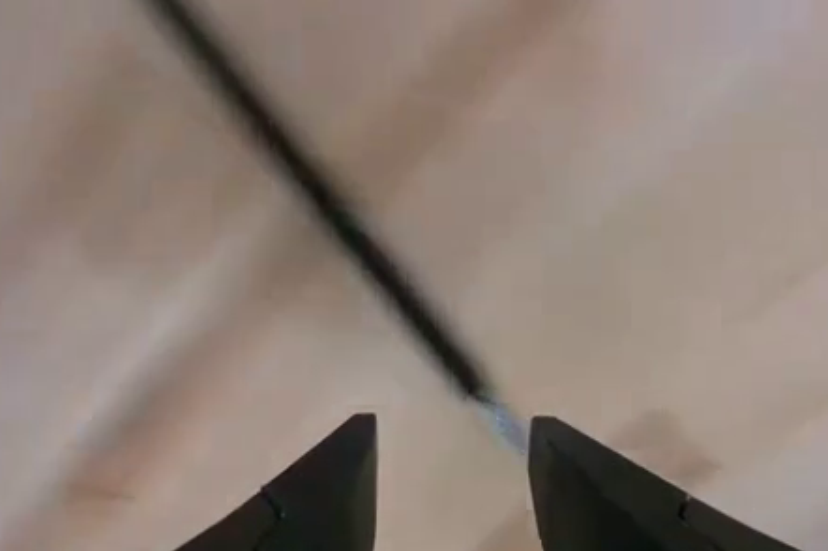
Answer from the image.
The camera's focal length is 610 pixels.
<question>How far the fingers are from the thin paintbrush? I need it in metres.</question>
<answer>0.058 m</answer>
